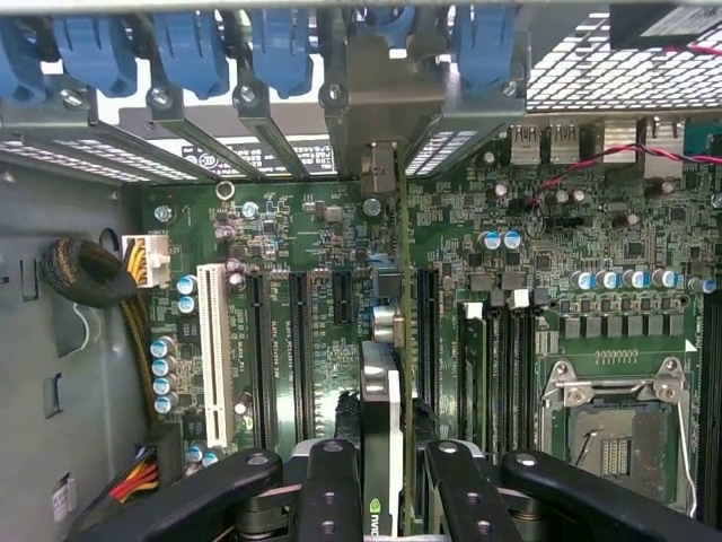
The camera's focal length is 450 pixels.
Is the spot at <284, 433> nearer to the point the photo was taken from than the spot at <422, 35>? Answer in JSON.
Answer: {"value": false}
Which one's further back, the spot at <494, 66> or the spot at <469, 335>? Answer in JSON.
Answer: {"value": "spot at <469, 335>"}
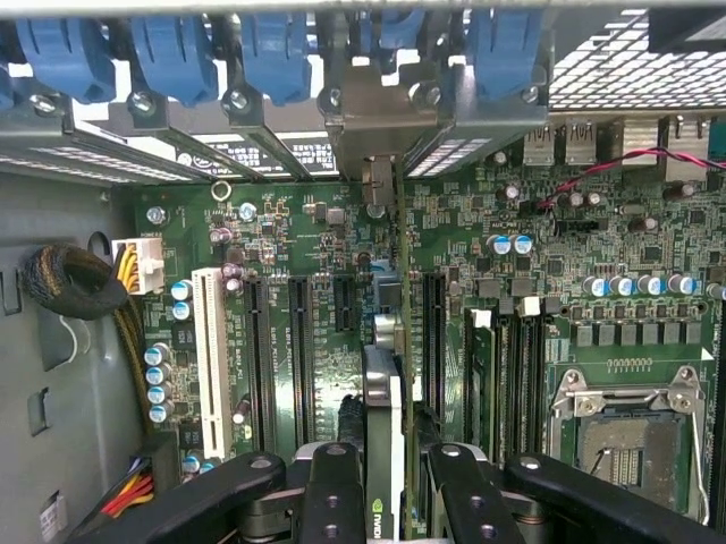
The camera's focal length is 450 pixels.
Is the spot at <313, 105> nearer to the point the photo was taken from than the spot at <117, 331>? Answer in JSON.
Answer: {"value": true}
Which one's further back, the spot at <228, 179> or the spot at <81, 152>? Answer in JSON.
Answer: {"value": "spot at <228, 179>"}
